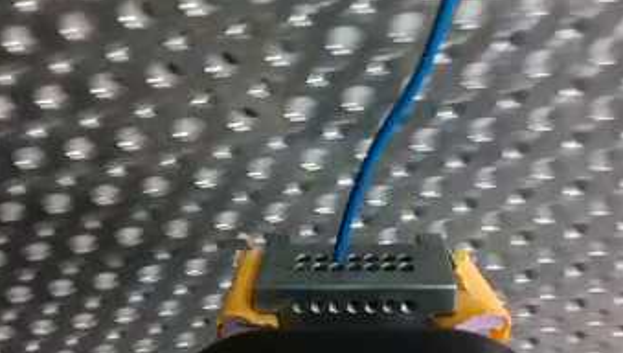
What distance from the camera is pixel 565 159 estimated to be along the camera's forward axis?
191 millimetres

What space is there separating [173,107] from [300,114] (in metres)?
0.04

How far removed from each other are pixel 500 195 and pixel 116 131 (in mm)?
139

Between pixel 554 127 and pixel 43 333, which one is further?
pixel 43 333

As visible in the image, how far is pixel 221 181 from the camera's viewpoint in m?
0.21

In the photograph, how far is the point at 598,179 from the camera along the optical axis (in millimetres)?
195

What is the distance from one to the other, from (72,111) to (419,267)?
137 millimetres

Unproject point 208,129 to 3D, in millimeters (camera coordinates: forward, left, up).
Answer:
(195, 36, 16)

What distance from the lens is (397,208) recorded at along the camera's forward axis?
0.21 metres

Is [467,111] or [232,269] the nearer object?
[467,111]

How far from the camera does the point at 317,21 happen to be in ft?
0.56

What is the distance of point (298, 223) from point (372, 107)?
0.06 m

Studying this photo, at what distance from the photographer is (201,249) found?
0.732ft

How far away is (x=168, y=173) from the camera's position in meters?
0.20

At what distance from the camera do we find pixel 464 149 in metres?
0.19

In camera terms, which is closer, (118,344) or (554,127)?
(554,127)

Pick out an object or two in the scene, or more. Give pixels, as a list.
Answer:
- blue cable [394, 122]

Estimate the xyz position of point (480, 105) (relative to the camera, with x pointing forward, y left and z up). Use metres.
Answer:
(0.183, -0.057, 0.024)
